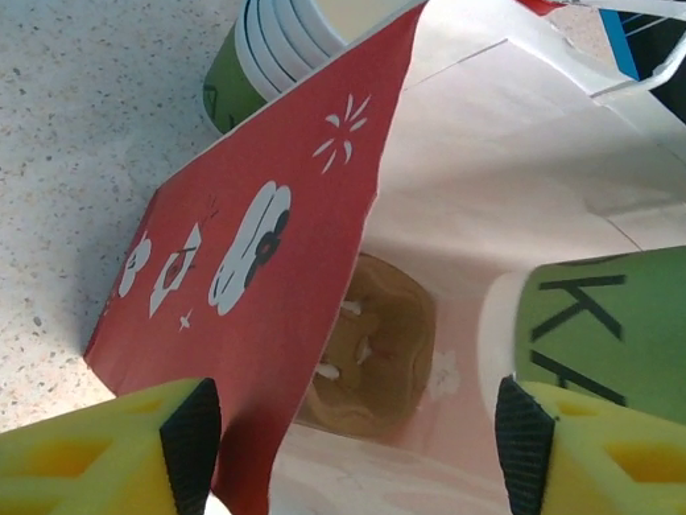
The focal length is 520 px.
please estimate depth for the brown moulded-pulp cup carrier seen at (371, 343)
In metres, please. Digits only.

0.364

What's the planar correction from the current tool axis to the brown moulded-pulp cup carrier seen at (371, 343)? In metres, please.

right 0.009, down 0.173

